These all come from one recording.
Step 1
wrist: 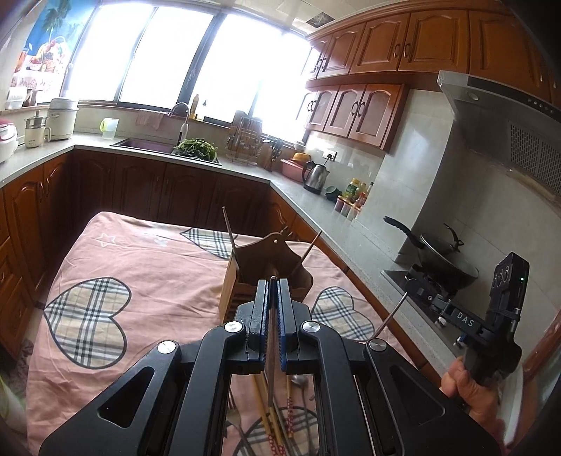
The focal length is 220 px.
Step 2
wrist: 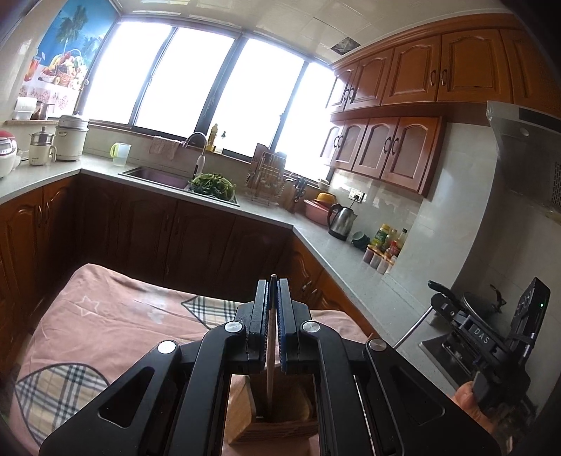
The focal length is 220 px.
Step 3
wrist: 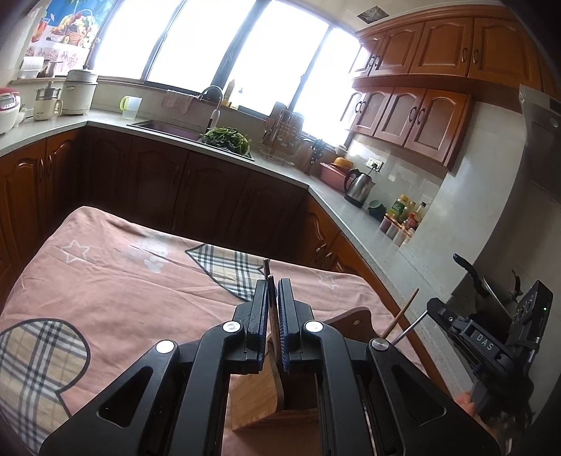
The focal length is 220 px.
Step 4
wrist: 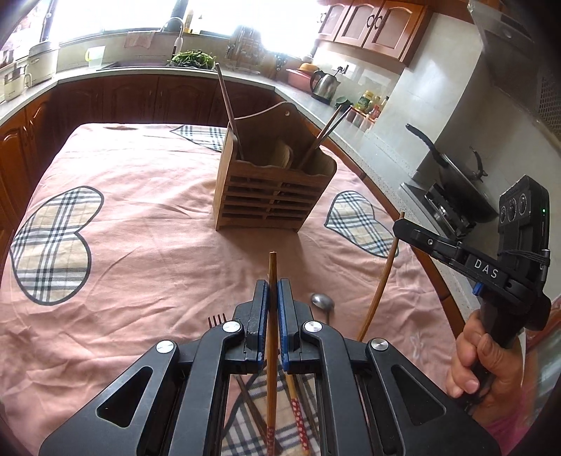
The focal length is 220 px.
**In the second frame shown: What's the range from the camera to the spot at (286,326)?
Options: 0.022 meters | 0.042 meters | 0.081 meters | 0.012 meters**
0.081 meters

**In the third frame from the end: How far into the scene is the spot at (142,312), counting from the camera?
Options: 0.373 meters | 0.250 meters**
0.373 meters

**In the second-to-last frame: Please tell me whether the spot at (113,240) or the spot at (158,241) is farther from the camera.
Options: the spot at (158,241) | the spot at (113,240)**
the spot at (158,241)

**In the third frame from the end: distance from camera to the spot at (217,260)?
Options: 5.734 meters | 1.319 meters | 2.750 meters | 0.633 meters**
1.319 meters

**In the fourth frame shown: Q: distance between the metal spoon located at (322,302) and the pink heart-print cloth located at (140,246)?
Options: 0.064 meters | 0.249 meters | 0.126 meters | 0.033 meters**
0.249 meters

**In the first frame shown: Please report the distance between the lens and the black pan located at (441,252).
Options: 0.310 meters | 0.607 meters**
0.607 meters

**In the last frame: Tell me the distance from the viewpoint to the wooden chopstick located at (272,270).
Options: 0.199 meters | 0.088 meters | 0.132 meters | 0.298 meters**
0.132 meters

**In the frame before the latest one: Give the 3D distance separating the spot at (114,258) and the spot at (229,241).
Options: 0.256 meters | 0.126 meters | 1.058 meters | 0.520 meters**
1.058 meters

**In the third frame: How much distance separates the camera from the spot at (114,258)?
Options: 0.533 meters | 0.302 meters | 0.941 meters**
0.302 meters

